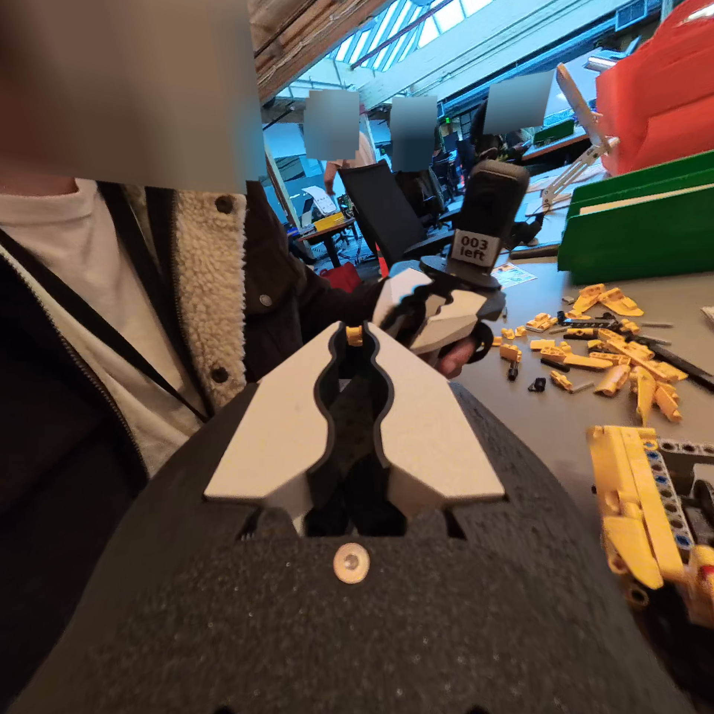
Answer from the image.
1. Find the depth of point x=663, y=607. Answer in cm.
Approximately 14.0 cm.
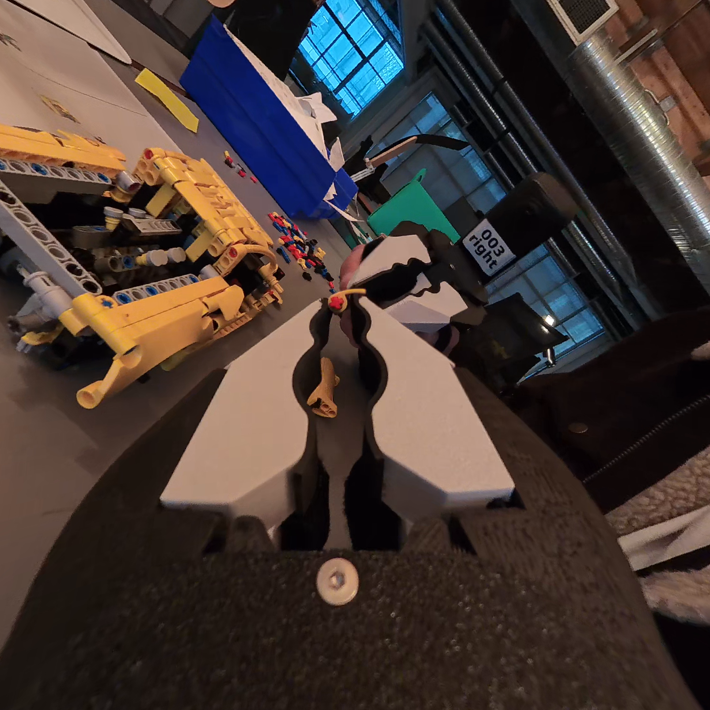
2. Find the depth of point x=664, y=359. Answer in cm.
Approximately 33.6 cm.
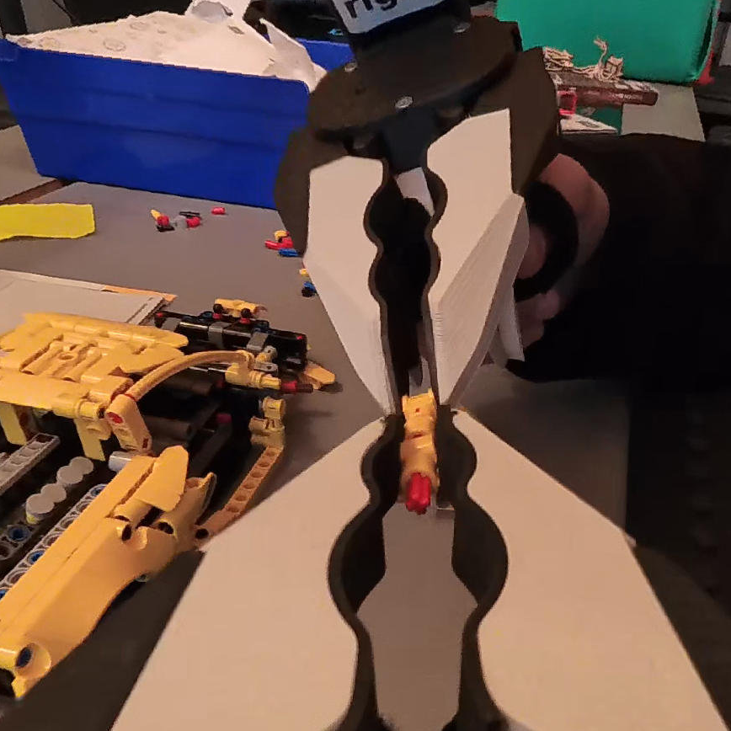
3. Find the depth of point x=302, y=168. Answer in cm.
Approximately 23.7 cm.
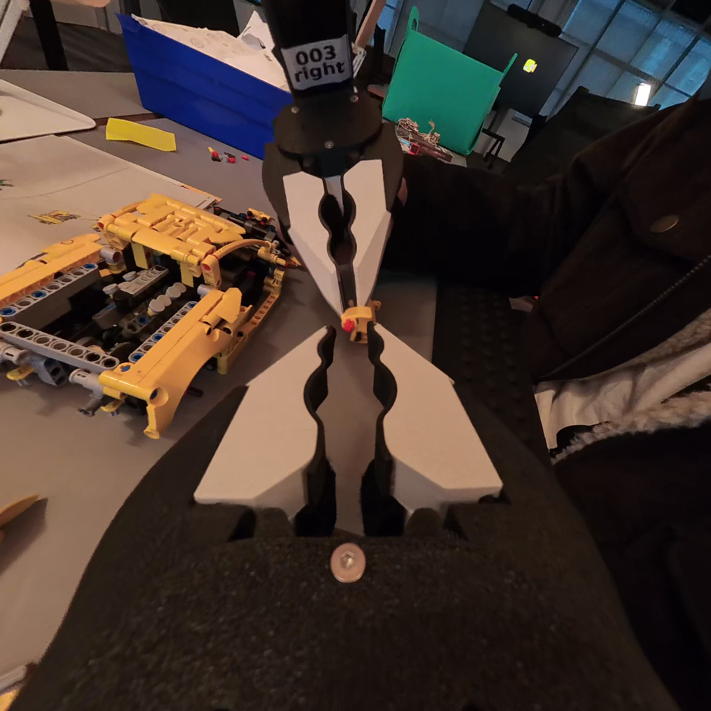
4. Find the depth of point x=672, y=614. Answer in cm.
Approximately 15.9 cm.
